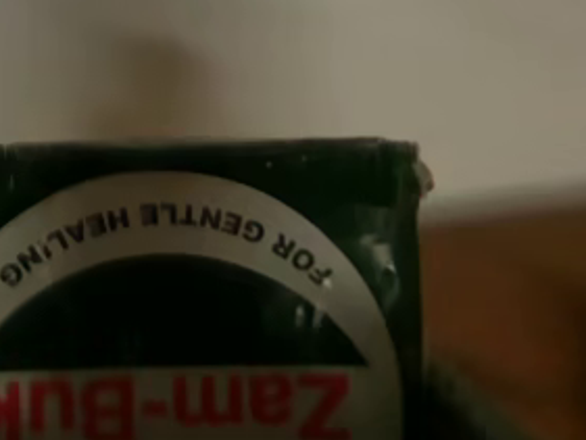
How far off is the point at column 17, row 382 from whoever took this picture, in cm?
7.1 centimetres
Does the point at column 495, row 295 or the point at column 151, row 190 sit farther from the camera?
the point at column 495, row 295
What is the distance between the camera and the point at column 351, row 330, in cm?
8.0 centimetres
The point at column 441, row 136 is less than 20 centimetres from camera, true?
no
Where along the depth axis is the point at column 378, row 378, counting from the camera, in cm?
8.1 centimetres
